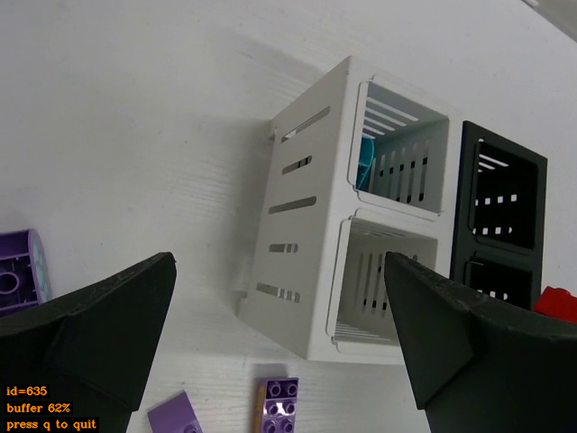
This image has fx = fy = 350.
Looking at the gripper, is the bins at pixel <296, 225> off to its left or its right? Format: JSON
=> {"result": "right"}
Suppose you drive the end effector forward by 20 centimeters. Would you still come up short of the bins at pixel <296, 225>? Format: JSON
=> {"result": false}
